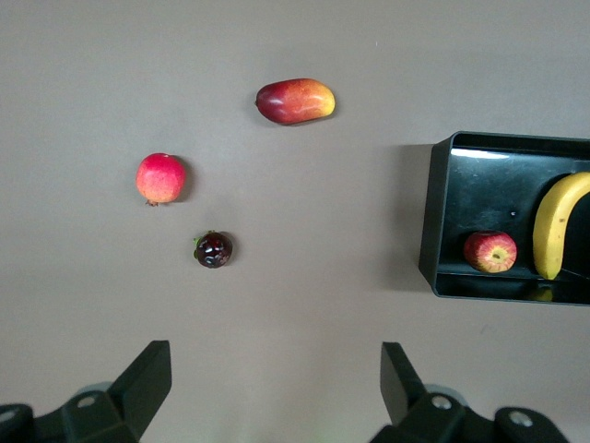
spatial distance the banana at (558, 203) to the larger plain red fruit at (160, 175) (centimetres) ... 63.0
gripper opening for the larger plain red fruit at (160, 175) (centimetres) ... 7.3
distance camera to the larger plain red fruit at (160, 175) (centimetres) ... 54.7
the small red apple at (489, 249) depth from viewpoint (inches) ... 21.9
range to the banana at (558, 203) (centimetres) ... 56.8
